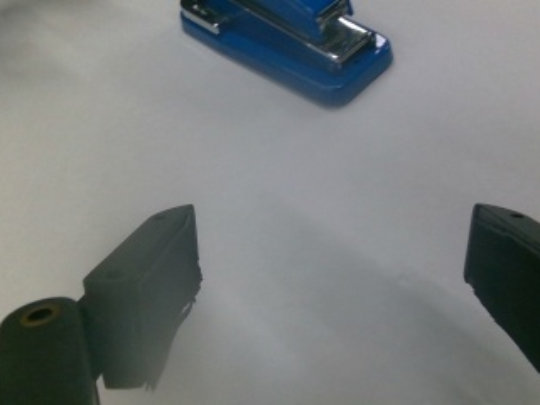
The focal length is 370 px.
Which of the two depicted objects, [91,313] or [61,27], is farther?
[61,27]

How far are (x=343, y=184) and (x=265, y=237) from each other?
3.9 cm

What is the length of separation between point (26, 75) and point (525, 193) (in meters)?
0.285

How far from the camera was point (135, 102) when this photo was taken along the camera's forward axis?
0.679ft

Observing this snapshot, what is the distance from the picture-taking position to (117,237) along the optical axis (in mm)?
162

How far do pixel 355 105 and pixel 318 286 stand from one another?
89 millimetres

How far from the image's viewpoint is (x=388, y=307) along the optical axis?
122 mm

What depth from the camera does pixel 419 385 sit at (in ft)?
0.356

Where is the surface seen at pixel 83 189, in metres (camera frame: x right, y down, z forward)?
(-0.088, -0.006, 0.181)

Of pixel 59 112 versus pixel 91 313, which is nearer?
pixel 91 313

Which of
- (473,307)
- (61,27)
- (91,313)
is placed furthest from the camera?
(61,27)

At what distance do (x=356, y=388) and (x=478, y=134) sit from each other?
113 mm

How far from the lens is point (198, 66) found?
21.2 cm

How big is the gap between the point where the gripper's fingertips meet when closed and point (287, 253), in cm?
3.4

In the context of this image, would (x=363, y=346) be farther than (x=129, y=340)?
Yes

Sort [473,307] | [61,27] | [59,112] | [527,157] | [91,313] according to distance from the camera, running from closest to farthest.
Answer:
1. [91,313]
2. [473,307]
3. [527,157]
4. [59,112]
5. [61,27]

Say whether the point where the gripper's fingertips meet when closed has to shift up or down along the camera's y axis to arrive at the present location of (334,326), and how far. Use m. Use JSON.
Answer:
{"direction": "down", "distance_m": 0.036}

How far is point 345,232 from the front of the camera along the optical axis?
140 millimetres

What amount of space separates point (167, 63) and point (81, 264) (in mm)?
125

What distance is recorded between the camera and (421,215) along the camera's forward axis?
0.447ft

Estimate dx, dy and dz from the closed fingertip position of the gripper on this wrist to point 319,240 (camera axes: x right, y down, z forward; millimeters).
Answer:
(2, 8, 29)

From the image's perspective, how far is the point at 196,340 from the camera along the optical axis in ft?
0.432

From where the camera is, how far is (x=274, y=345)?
125 millimetres

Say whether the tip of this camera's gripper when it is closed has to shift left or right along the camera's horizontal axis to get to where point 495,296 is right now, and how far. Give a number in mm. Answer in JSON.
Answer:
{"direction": "right", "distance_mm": 34}

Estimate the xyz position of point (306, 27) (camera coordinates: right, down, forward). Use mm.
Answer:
(17, -80, 167)

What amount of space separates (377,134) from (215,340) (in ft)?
0.353

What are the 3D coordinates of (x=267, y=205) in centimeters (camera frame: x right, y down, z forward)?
(-0.1, 0.1, 15.4)
